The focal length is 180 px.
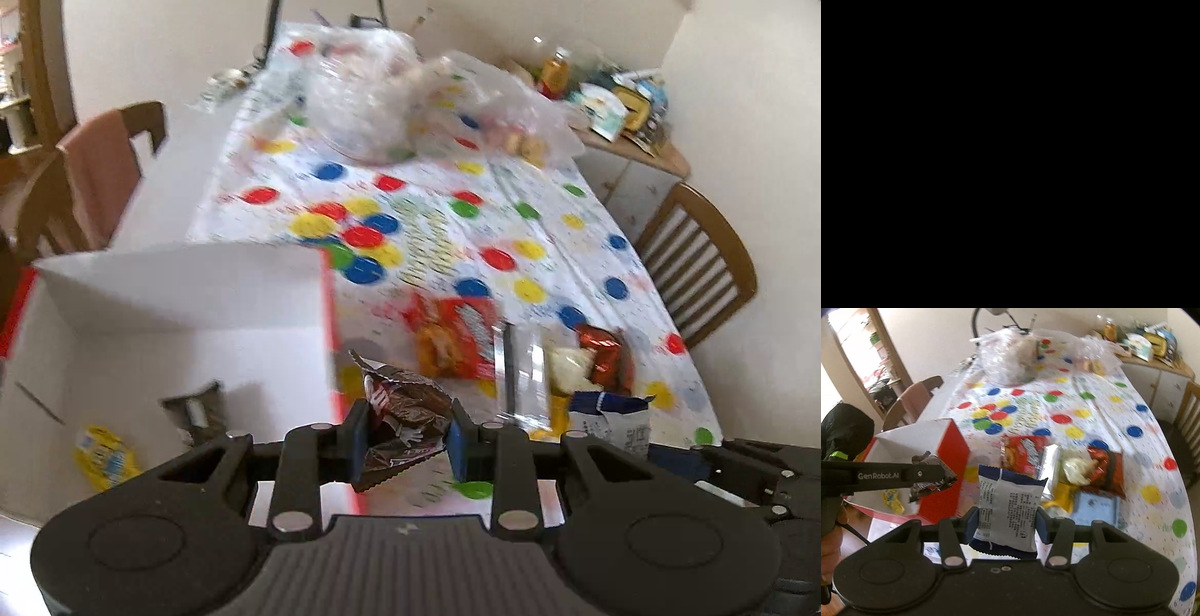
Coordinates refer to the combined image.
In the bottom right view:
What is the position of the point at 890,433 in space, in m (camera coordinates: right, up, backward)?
(-0.313, 0.095, -0.391)

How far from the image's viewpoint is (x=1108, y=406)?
0.42 meters

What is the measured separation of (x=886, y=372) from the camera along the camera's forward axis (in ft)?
8.20

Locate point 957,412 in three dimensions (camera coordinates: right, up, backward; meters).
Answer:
(-0.162, 0.184, -0.538)

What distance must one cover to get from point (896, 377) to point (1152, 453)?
330.1cm

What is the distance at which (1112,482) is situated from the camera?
0.27 metres

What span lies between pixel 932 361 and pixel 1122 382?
3.615ft

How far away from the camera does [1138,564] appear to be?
0.04 metres

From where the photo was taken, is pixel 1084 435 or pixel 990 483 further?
pixel 1084 435

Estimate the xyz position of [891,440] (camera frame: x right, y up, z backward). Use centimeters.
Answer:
(-31.9, 8.0, -41.1)

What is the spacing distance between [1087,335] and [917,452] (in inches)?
37.82

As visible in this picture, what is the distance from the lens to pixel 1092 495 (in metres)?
0.28

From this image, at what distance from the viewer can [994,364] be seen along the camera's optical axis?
50.3cm

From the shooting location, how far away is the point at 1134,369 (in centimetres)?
56.7

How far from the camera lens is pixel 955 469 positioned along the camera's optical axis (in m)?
0.35

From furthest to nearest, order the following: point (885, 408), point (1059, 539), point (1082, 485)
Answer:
point (885, 408)
point (1082, 485)
point (1059, 539)

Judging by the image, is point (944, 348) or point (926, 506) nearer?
point (926, 506)

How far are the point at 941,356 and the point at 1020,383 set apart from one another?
0.74 metres

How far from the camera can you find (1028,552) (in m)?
0.13

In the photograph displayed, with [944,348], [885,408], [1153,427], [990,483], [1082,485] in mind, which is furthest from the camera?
[885,408]

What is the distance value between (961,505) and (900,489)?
0.644 feet

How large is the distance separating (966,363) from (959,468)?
0.72 m

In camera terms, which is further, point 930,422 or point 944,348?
point 944,348
